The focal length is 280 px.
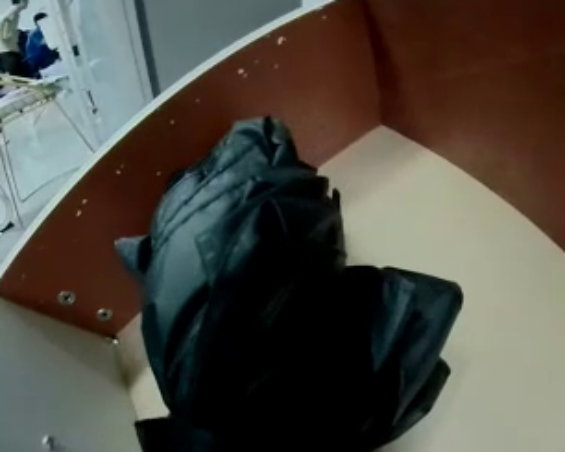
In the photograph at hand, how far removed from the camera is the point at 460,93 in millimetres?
144

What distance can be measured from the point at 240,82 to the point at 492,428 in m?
0.20

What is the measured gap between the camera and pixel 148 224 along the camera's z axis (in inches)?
5.89

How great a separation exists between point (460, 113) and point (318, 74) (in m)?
0.08

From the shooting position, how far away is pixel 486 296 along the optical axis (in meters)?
0.12

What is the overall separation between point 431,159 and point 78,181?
8.06 inches

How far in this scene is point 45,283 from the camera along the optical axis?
0.409ft

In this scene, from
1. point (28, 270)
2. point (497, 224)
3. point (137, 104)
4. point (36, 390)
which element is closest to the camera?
point (36, 390)

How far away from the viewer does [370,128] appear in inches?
8.19

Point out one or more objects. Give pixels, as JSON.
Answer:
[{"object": "open drawer", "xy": [530, 113]}]

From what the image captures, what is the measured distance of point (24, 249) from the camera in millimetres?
111

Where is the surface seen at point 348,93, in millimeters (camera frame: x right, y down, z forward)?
(42, -86, 181)

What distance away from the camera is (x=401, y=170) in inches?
7.25

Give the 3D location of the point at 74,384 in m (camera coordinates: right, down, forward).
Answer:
(-0.119, 0.083, 0.114)

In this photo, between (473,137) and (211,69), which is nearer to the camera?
(211,69)

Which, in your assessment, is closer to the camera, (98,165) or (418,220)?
(98,165)

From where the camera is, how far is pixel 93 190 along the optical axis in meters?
0.12

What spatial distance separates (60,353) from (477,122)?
0.892ft
